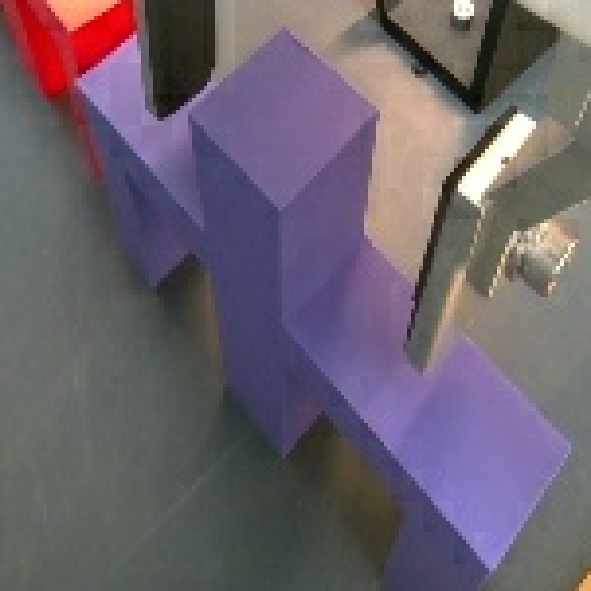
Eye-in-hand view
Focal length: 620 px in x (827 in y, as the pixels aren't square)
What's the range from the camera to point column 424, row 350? Its depth is about 13.7 centimetres.
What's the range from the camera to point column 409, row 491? Its depth is about 14.1 centimetres.
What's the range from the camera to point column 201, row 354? Its depth is about 22.4 centimetres.
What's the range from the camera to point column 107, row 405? Its depth is about 21.5 centimetres.
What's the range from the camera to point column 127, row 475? Its depth is about 20.4 centimetres.
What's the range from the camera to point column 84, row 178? Its depth is about 25.9 centimetres.
